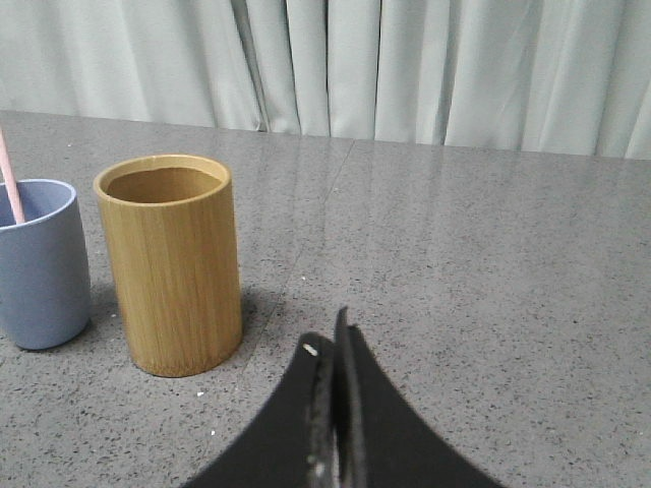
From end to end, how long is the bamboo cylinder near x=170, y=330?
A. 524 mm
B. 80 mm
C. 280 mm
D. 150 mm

D

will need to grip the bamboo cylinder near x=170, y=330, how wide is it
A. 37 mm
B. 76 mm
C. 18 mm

B

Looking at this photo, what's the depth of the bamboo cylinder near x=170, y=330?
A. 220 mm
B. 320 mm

B

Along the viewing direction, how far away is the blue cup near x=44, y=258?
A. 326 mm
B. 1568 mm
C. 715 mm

A

